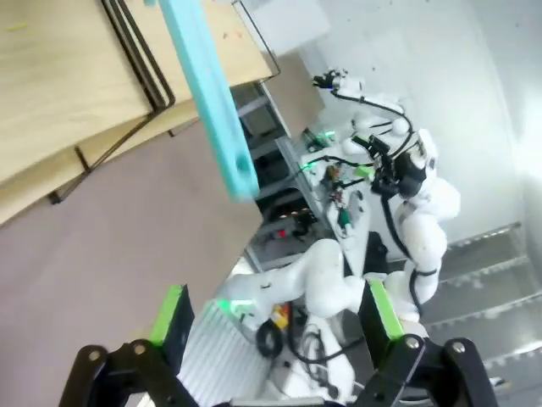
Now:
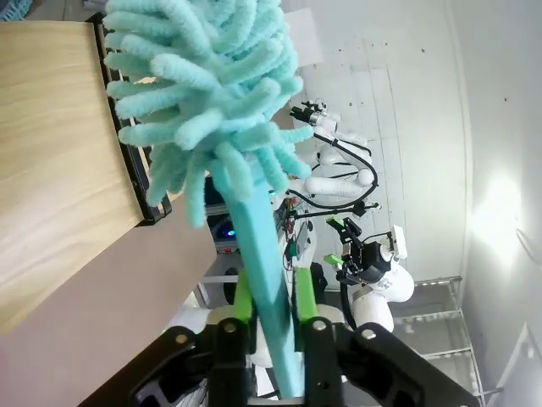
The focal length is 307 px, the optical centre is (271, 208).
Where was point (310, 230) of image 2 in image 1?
[360, 199]
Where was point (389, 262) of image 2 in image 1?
[423, 170]
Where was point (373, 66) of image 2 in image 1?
[384, 27]
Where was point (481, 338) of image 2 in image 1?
out of view
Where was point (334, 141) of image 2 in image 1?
[361, 98]
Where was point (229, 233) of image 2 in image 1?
[281, 217]
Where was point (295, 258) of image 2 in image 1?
[349, 226]
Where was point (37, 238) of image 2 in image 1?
[56, 105]
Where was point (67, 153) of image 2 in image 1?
[81, 56]
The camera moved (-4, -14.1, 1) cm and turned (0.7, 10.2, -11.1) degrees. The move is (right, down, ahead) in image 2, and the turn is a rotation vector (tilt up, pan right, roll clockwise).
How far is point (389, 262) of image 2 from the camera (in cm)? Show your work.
Match in image 1: (423, 170)
Lens distortion: too large to triangulate
Estimated depth ≈ 64.5 cm
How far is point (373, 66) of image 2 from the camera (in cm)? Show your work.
Match in image 1: (384, 27)
Lens distortion: too large to triangulate
Estimated depth ≈ 274.0 cm
